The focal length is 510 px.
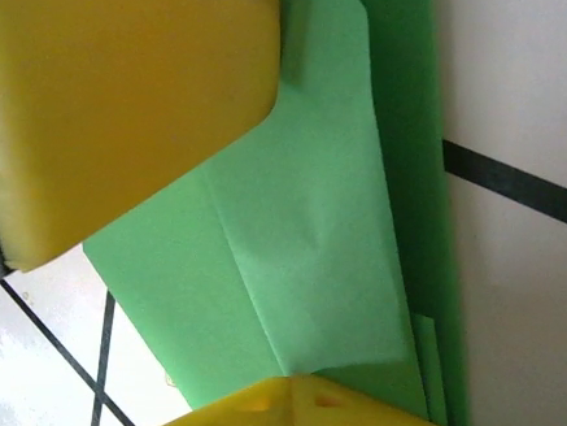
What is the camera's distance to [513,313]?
0.068 m

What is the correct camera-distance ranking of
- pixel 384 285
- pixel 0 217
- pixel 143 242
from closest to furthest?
1. pixel 0 217
2. pixel 384 285
3. pixel 143 242

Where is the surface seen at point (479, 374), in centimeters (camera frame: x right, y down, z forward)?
(2.8, 2.3, 7.3)

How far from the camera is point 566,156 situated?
6.1 cm

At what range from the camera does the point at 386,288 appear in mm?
76

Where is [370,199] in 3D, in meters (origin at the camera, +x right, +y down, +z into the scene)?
(0.013, -0.002, 0.075)

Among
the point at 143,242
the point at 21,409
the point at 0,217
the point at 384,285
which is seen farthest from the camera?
the point at 21,409

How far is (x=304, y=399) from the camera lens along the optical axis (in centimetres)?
7.9

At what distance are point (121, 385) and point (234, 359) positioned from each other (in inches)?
1.98

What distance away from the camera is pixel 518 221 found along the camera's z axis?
0.216 ft

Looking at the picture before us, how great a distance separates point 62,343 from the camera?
0.512ft

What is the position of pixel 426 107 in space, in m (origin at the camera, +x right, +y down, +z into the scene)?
(0.019, -0.014, 0.070)

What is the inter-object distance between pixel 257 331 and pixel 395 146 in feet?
0.151

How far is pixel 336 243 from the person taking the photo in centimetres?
8.0

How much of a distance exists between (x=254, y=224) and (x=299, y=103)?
2.3 centimetres

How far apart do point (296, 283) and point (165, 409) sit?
0.062 m

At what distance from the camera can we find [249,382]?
0.338 ft

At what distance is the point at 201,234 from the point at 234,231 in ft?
0.036

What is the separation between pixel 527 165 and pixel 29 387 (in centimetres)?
18.0

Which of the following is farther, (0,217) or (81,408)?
(81,408)

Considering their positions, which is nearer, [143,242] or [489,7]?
[489,7]

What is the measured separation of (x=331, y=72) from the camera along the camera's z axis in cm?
7.4

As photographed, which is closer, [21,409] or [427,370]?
[427,370]
